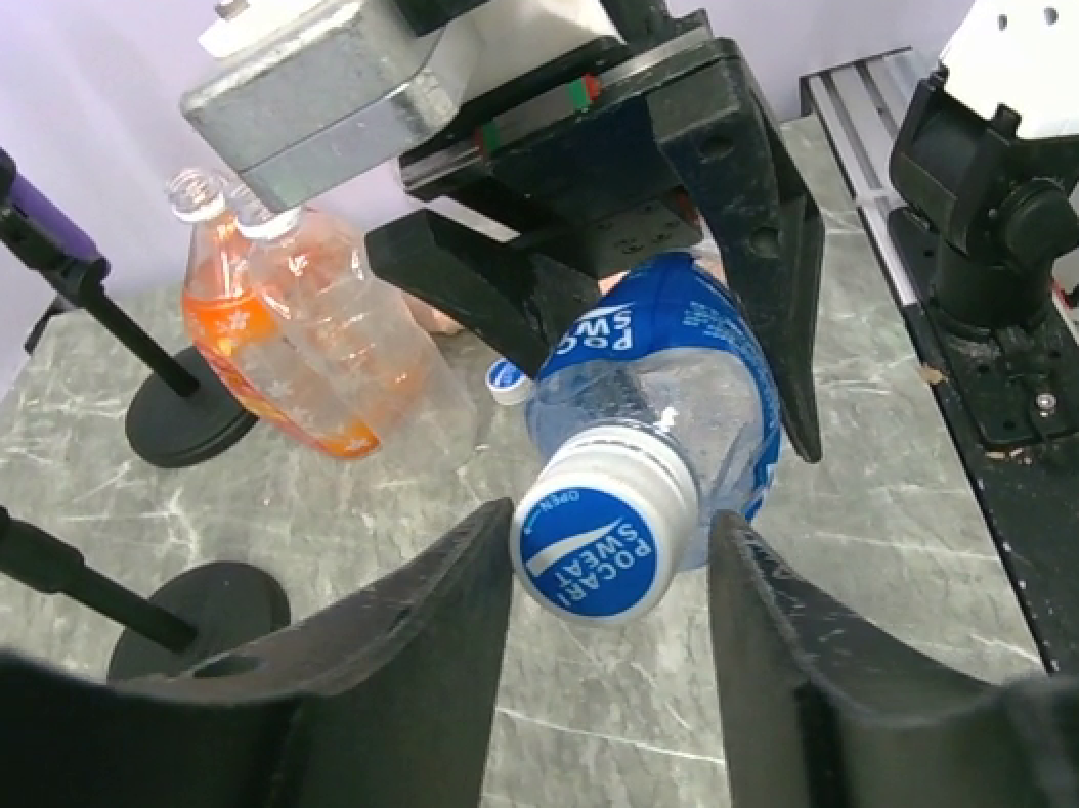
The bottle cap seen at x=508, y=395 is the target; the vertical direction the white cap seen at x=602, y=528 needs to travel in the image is up.
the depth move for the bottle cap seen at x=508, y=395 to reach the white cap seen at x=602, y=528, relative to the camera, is closer
